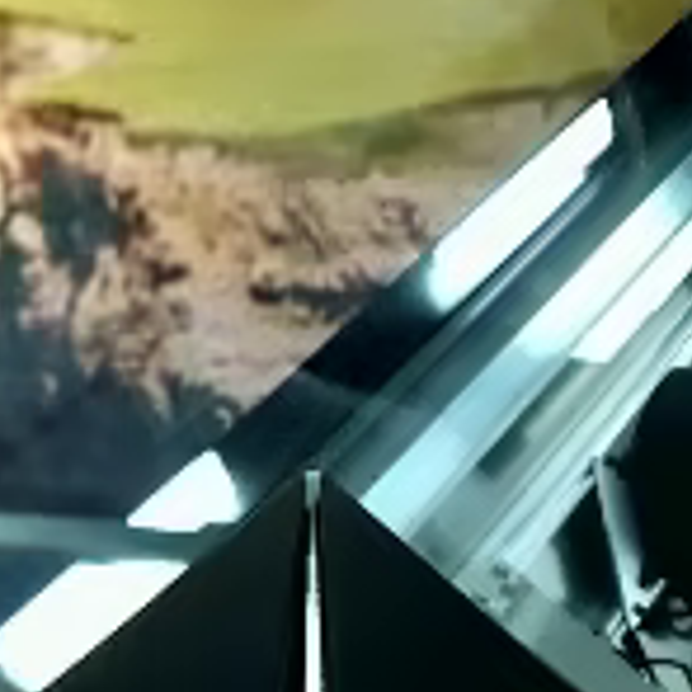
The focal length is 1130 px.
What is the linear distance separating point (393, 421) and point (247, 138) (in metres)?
0.160

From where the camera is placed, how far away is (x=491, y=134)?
56.3cm

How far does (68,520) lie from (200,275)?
0.351ft

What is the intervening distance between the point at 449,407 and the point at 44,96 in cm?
25.8

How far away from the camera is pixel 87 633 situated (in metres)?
0.434

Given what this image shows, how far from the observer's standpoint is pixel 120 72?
41.0 centimetres

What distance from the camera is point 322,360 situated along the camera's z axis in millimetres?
505

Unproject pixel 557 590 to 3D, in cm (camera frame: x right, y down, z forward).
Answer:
(12.3, 14.2, 65.9)

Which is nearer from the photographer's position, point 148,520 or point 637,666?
point 148,520

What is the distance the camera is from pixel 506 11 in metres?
0.556

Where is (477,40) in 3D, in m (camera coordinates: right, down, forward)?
(0.063, -0.147, 0.544)

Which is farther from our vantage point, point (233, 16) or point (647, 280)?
point (647, 280)

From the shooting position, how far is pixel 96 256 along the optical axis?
0.413m

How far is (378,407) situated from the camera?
1.759 ft

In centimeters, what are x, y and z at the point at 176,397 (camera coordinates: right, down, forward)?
(-6.7, 2.1, 44.6)

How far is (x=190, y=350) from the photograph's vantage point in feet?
1.461

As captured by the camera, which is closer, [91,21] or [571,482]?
[91,21]

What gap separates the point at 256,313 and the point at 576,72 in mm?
252

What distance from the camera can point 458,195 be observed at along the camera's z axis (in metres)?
0.554

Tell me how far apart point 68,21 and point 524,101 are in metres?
0.266

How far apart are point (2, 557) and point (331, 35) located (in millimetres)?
248
